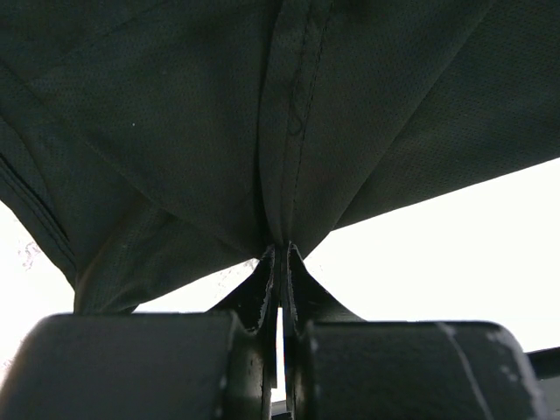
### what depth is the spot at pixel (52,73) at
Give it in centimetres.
11.6

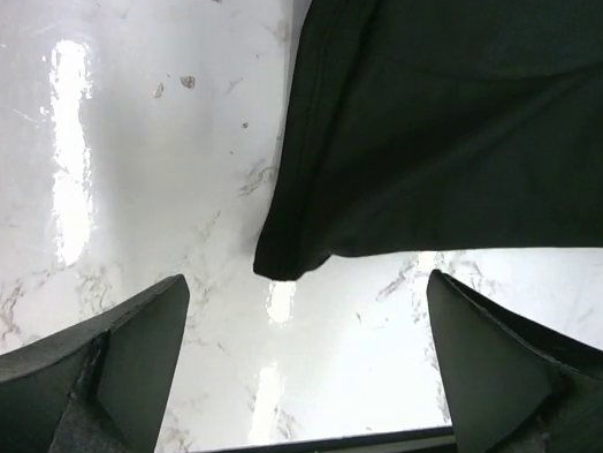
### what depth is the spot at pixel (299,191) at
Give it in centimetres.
19.8

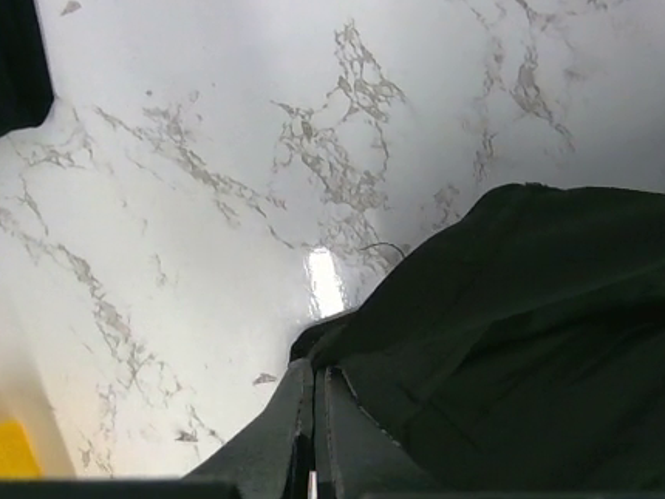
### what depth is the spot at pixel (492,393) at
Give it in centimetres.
31.1

